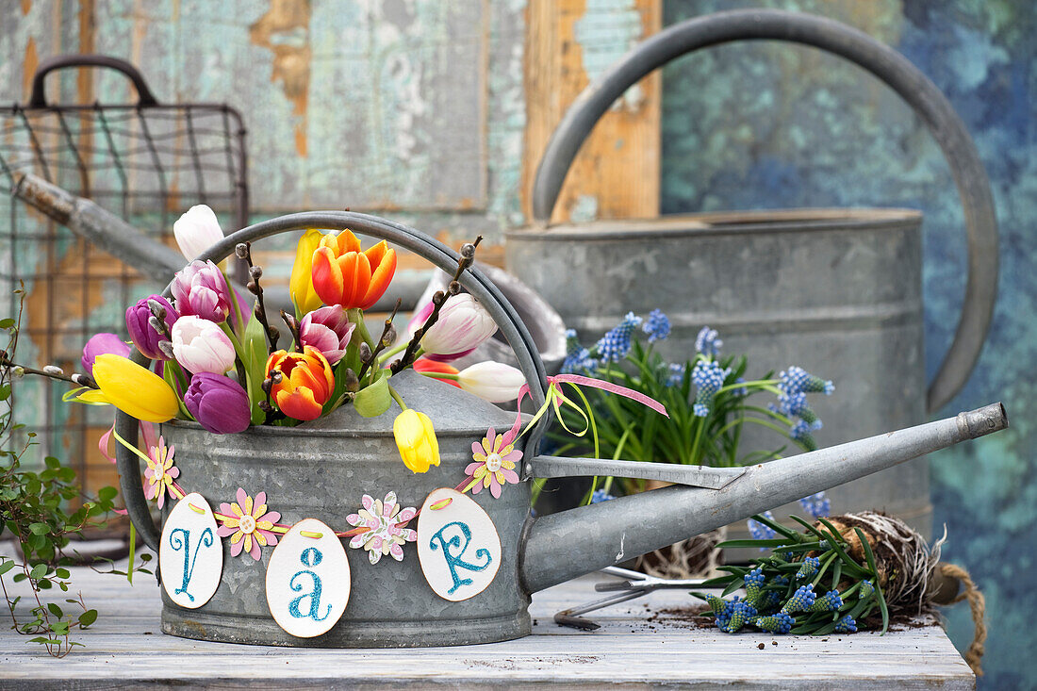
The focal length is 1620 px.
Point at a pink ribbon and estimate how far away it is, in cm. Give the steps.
Location: (592, 385)
Endpoints: (519, 395), (665, 405)
Size in pixels = √((665 − 519)² + (405 − 395)²) = 146 px
Actual size ≈ 9.2 cm
Depth = focal length × actual size / size in pixels = 1620 × 9.2 / 146 = 102.1 cm
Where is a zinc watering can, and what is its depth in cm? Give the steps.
Location: (458, 423)
Endpoints: (128, 498), (1006, 423)
Size in pixels = √((1006 − 128)² + (498 − 423)²) = 881 px
Actual size ≈ 54.4 cm
Depth = focal length × actual size / size in pixels = 1620 × 54.4 / 881 = 100.0 cm
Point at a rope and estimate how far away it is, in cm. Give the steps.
Location: (976, 614)
Endpoints: (956, 565), (982, 674)
Size in pixels = √((982 − 956)² + (674 − 565)²) = 112 px
Actual size ≈ 8.0 cm
Depth = focal length × actual size / size in pixels = 1620 × 8.0 / 112 = 115.7 cm
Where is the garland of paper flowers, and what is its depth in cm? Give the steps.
Location: (363, 533)
Endpoints: (159, 566), (662, 412)
Size in pixels = √((662 − 159)² + (566 − 412)²) = 526 px
Actual size ≈ 32.3 cm
Depth = focal length × actual size / size in pixels = 1620 × 32.3 / 526 = 99.5 cm
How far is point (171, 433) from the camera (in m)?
1.035
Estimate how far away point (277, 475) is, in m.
0.997
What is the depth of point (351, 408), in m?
1.006
